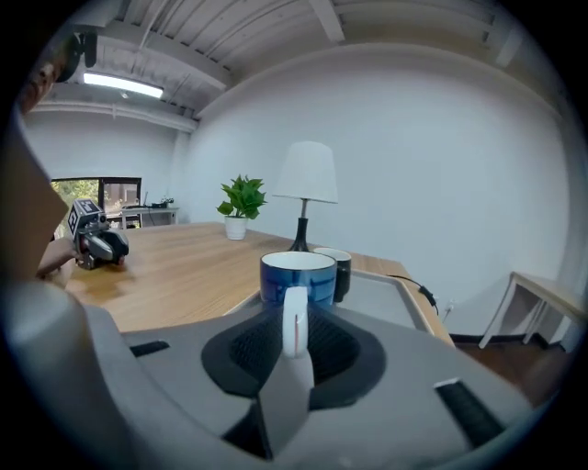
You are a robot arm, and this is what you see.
Is the distance from the camera to pixel column 216, row 120 smaller than the distance from the camera to pixel column 199, row 288?
Answer:
No.
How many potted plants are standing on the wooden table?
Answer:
Just one
Depth to the blue cup at column 298, row 274, please. Give it in mm. Number only.
Answer:
112
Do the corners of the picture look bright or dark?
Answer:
Dark, nearly black
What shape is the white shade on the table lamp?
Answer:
It is a tapered cylinder, narrower at the top than at the bottom.
